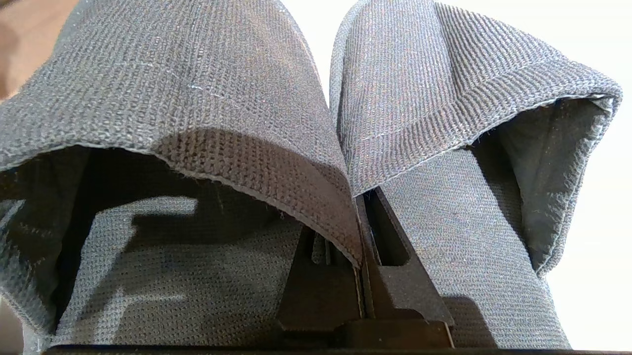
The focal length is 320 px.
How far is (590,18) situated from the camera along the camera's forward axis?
570 millimetres

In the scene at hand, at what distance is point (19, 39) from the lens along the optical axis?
51.9 centimetres

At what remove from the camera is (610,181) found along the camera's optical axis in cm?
58.8

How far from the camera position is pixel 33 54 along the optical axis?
20.53 inches

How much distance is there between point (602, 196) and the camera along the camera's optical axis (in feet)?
1.931

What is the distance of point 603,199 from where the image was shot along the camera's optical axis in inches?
23.20

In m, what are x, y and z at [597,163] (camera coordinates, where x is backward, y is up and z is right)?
(-0.579, 0.025, 0.515)

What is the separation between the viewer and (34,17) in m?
0.518

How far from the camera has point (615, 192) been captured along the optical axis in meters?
0.590

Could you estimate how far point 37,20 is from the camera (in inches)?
20.42
